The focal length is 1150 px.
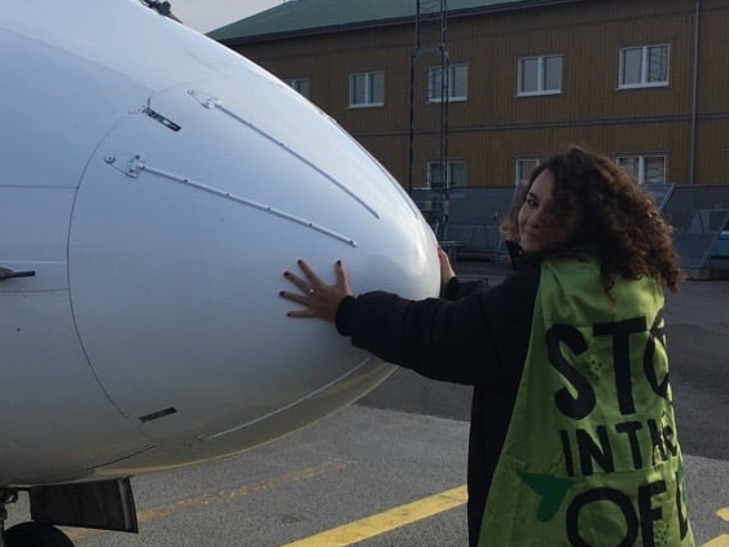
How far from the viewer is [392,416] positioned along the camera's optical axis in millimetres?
9604

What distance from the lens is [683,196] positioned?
27030 millimetres

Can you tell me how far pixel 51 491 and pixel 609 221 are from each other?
98.4 inches

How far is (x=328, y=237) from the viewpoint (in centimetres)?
282

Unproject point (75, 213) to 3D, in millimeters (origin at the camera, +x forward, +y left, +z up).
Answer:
(2800, 716, 150)

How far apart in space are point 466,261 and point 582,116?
21.2 ft

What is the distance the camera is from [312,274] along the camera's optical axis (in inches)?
109

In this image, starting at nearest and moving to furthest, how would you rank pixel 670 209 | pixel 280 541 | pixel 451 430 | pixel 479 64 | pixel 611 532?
pixel 611 532 → pixel 280 541 → pixel 451 430 → pixel 670 209 → pixel 479 64

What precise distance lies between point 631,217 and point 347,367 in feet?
2.55

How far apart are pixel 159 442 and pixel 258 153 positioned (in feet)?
2.65

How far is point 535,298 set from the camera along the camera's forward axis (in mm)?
2696

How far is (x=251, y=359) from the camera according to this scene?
2.77m

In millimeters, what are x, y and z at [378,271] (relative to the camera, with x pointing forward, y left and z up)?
(2858, -34, 4)

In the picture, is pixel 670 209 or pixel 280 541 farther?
pixel 670 209

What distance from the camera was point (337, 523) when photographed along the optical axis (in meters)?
6.37

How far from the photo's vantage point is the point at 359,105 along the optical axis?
3821 centimetres

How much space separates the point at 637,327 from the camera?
2.72 m

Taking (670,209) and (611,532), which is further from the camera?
(670,209)

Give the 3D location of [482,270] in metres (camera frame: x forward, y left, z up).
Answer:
(27.26, -2.75, 0.07)

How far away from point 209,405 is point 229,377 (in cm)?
11

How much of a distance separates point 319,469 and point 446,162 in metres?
27.8

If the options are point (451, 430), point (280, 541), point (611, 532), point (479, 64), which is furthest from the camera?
point (479, 64)

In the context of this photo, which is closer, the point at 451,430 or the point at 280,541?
the point at 280,541
